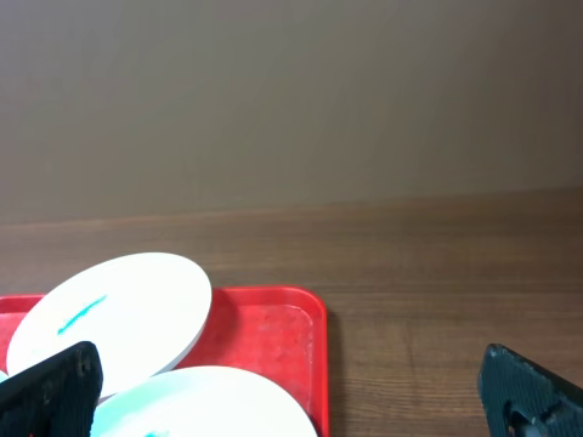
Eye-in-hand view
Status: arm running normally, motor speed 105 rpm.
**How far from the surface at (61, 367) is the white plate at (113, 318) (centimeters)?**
35.7

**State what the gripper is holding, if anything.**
Nothing, it looks empty.

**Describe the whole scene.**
White plates rest in a red tray on a brown wooden surface, with a plain greyish wall behind. The dark tips of a gripper show at the lower left and lower right edges. The right side of the wooden surface is otherwise clear.

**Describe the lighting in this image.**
The lighting is soft and somewhat dim, with the wall in the background looking shadowy.

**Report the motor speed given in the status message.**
The motor speed is 105 rpm.

